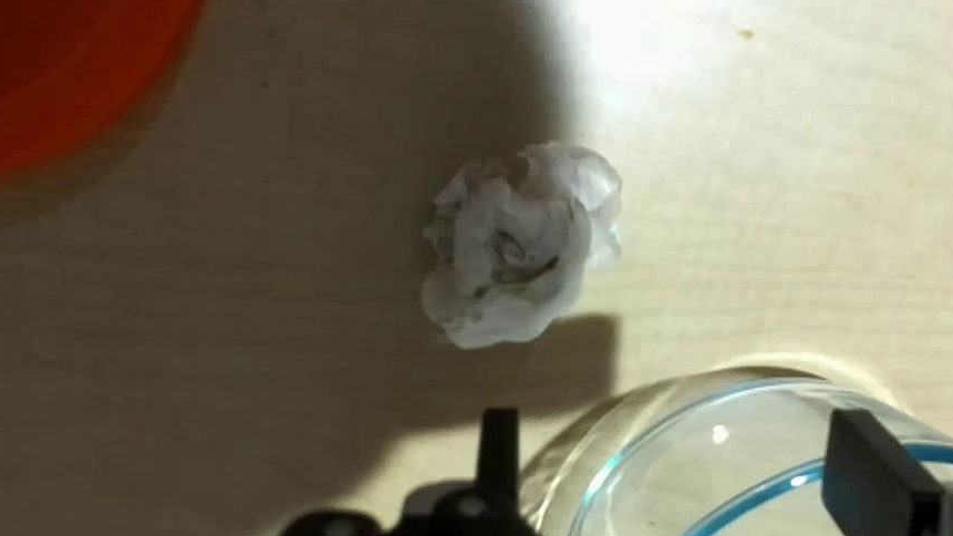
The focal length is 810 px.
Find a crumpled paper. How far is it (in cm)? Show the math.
Location: (524, 246)
Opposite edges: (518, 342), (522, 150)
Size in the image = √((522 - 518)² + (342 - 150)²) = 192 px
Real size ≈ 5.5 cm
Depth = focal length · real size / size in the image = 810 · 5.5 / 192 = 23.2 cm
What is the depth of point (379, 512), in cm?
26.6
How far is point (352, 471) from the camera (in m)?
0.258
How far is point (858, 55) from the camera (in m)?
0.234
